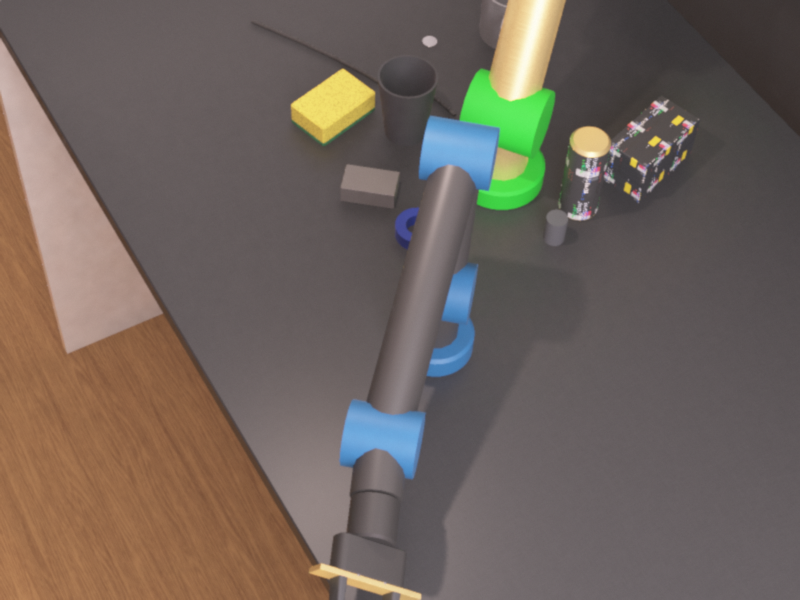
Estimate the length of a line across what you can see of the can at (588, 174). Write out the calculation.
Physical span ≈ 5.2 cm
Endpoints: (564, 169), (603, 177)
Span in the image = √((603 − 564)² + (177 − 169)²) = 40 px
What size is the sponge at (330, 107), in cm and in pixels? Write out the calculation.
Physical span ≈ 11.1 cm
Endpoints: (301, 129), (364, 84)
Span in the image = √((364 − 301)² + (129 − 84)²) = 77 px
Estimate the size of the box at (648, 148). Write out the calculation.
Physical span ≈ 14.3 cm
Endpoints: (610, 184), (688, 112)
Span in the image = √((688 − 610)² + (184 − 112)²) = 106 px
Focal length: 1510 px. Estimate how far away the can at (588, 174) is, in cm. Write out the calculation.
Depth = focal length × physical span / span in the image = 1510 × 5.2 / 40 = 196.3 cm
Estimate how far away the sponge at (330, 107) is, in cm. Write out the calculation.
Depth = focal length × physical span / span in the image = 1510 × 11.1 / 77 = 217.7 cm
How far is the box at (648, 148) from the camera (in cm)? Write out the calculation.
Depth = focal length × physical span / span in the image = 1510 × 14.3 / 106 = 203.7 cm
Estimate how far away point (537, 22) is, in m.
1.88
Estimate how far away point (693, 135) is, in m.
2.06
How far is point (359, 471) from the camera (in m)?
1.63
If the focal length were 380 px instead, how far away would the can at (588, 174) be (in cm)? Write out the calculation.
Depth = focal length × physical span / span in the image = 380 × 5.2 / 40 = 49.4 cm
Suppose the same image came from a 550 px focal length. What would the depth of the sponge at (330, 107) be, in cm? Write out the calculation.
Depth = focal length × physical span / span in the image = 550 × 11.1 / 77 = 79.3 cm
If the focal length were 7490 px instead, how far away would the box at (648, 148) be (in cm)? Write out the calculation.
Depth = focal length × physical span / span in the image = 7490 × 14.3 / 106 = 1010.4 cm
